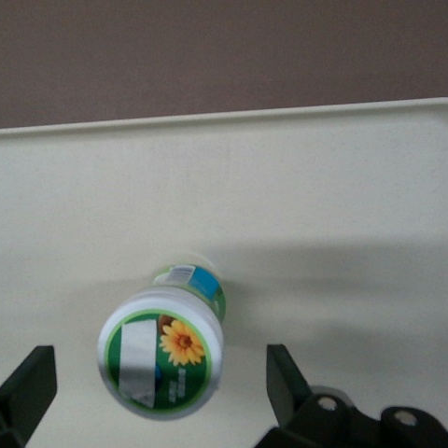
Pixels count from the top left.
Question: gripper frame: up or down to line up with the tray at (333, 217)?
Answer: up

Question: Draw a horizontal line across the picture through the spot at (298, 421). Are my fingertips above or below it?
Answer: above

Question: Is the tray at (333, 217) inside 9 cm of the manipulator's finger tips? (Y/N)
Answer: N

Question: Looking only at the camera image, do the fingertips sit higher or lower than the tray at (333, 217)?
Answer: lower

